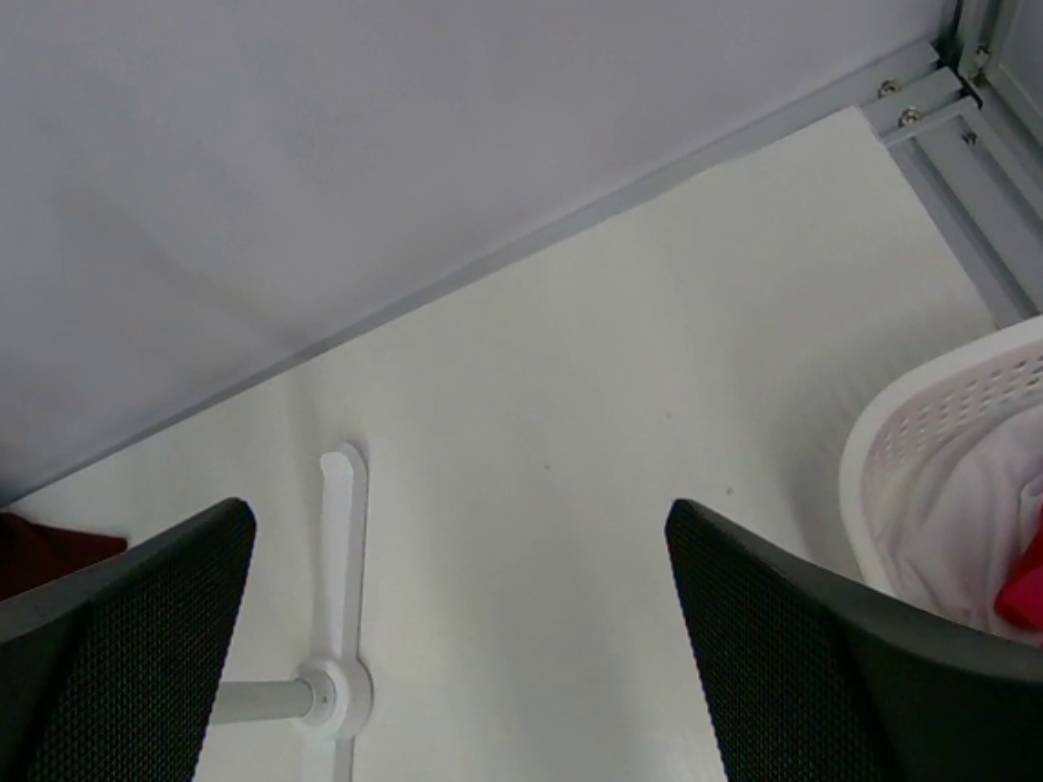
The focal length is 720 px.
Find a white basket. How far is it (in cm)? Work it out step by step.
Position in the image: (992, 376)
Opposite edges: (851, 541), (1011, 327)
Apparent size = √((1011 − 851)² + (541 − 327)²) = 267 px
Actual size ≈ 13.0 cm
Depth = focal length × actual size / apparent size = 720 × 13.0 / 267 = 35.1 cm
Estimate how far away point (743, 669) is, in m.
0.11
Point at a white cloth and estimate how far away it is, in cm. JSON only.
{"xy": [967, 522], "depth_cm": 34.9}
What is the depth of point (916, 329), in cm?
43.1
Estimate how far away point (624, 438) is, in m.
0.49
